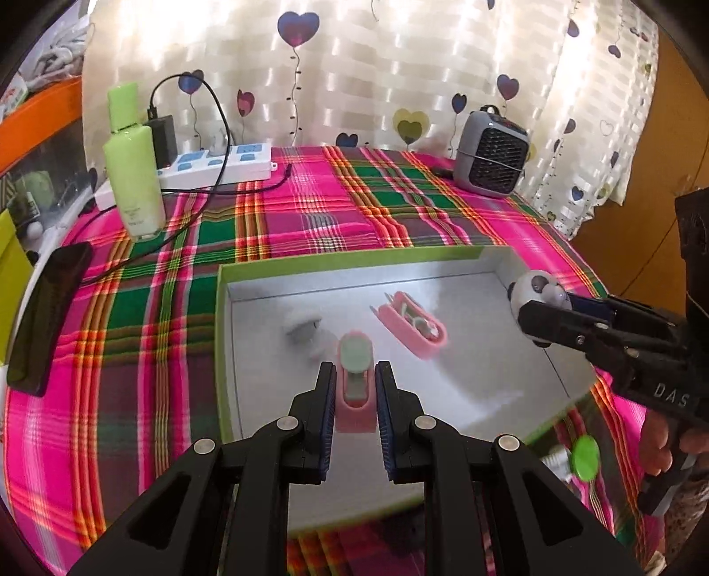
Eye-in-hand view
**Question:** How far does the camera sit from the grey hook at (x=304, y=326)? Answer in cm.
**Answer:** It's roughly 15.7 centimetres from the lens.

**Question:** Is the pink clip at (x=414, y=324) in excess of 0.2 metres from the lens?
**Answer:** No.

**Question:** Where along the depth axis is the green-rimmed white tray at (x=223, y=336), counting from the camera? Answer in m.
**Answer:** Approximately 0.136 metres.

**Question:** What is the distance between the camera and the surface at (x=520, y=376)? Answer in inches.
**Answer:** About 6.9 inches.

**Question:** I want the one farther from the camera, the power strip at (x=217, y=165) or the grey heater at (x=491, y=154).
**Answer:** The grey heater, it's more distant.

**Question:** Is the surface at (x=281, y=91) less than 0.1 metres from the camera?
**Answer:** No.

